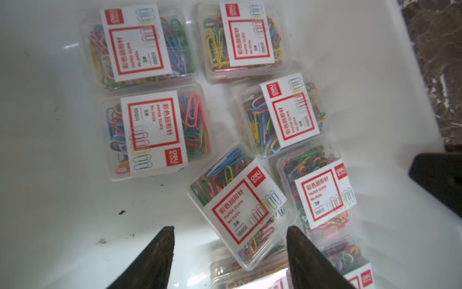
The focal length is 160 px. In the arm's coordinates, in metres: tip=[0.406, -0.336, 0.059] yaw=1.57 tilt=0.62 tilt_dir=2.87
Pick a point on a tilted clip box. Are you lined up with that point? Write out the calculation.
Tilted clip box: pixel (240, 207)
Where the gripper would land, going straight down: (227, 230)
Error right in the image ≈ 0.009 m
Error up in the image ≈ 0.013 m
Image right, in the arm's axes = (cos(yaw), sin(yaw)) = (cos(1.57), sin(1.57)) = (0.001, 1.000)
Image up, in the arm's axes = (-sin(yaw), cos(yaw)) = (-1.000, 0.001)
Move = error right · image right + error up · image up = 0.009 · (0.001, 1.000) + 0.013 · (-1.000, 0.001) = (-0.013, 0.009) m
New position = tip + move = (0.406, -0.336) + (-0.013, 0.009) = (0.393, -0.327) m
Distance to move = √((-0.013)² + 0.009²) = 0.016 m
Lined up (within 0.02 m)? 0.016 < 0.02, so yes
